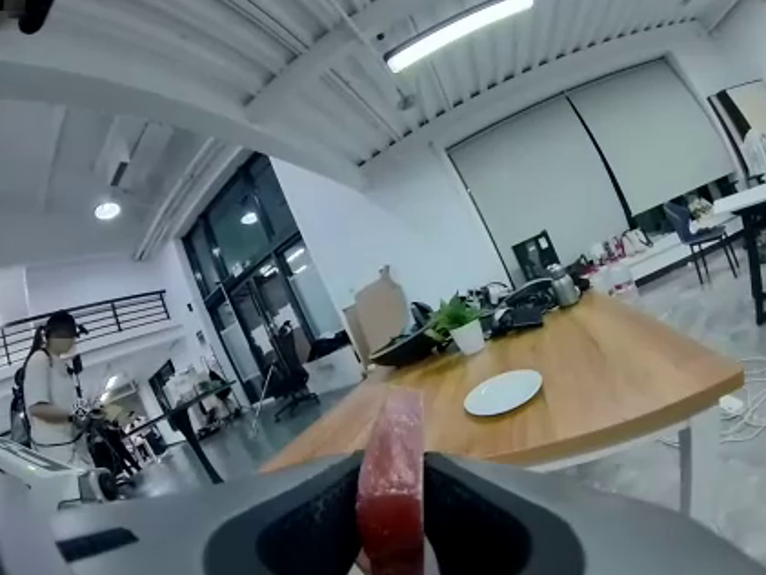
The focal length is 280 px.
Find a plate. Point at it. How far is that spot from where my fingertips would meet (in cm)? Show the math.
Where the fingertips would meet: at (383, 456), depth ~ 10.7 cm
Plate: at (504, 392), depth ~ 50.5 cm
Ahead = object depth - fingertip depth = 50.5 - 10.7 = 39.8 cm
Right of the fingertips ~ 20.9 cm
Down from the fingertips ~ 7.4 cm
Distance = sqrt(ahead**2 + right**2 + down**2) = sqrt(39.8**2 + 20.9**2 + 7.4**2) = 45.6 cm
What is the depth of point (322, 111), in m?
2.188
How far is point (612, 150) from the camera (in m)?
2.526
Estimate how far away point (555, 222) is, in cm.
303.3
